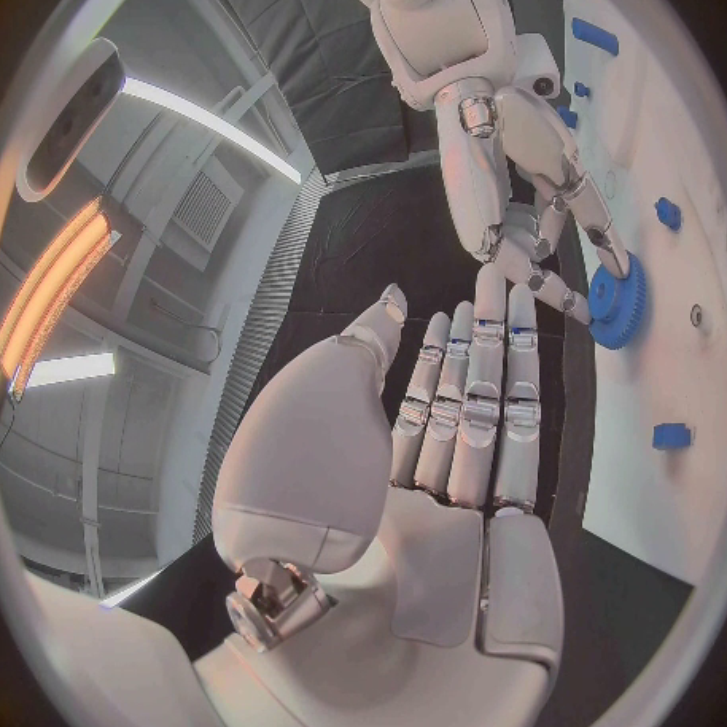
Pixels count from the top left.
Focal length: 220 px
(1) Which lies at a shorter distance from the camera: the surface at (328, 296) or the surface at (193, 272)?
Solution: surface at (328, 296)
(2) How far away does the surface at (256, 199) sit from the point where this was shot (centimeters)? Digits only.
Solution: 194.3
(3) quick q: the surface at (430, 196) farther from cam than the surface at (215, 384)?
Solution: no
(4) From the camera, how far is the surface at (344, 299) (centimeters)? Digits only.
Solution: 99.2
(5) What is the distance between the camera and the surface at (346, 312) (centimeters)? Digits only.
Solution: 96.7
